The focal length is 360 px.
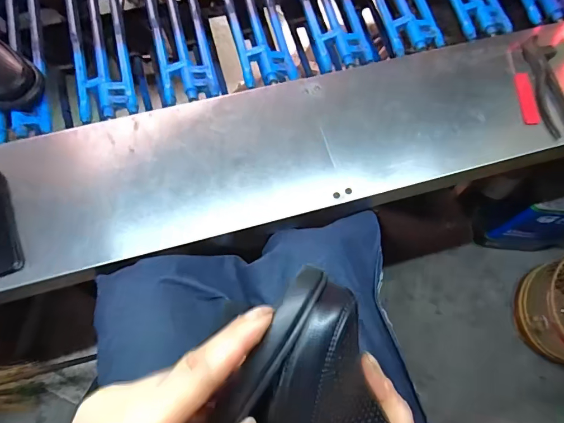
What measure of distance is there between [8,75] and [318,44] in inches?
20.54

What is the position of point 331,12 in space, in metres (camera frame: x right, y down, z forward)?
(0.101, -0.385, 0.753)

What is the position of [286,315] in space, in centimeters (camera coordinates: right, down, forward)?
(0.3, 5.5, 18.6)

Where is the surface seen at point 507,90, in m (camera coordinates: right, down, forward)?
(0.388, -0.204, 0.616)

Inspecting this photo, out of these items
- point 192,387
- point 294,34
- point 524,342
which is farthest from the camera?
point 524,342

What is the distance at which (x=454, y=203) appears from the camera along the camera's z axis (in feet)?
4.35

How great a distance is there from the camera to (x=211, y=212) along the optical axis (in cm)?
55.6

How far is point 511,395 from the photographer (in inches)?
43.25

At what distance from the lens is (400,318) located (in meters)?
1.25

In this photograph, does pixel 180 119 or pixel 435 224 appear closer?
pixel 180 119

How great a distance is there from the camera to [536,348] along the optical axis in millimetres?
1099

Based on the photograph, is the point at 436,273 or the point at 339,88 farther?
the point at 436,273

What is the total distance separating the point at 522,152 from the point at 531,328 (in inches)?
34.06

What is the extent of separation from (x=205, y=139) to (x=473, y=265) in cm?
106.8

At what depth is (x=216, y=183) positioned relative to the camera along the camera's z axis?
1.876 feet

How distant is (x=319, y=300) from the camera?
0.634ft

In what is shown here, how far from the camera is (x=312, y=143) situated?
59.6 centimetres

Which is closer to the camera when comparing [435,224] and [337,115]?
[337,115]

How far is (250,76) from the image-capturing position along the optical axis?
69.8 centimetres

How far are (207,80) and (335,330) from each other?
60.2 cm

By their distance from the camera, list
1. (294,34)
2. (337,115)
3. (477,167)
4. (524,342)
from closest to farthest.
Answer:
(477,167) < (337,115) < (294,34) < (524,342)

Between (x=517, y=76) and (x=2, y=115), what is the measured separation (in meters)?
0.88

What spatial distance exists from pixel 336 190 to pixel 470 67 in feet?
1.11
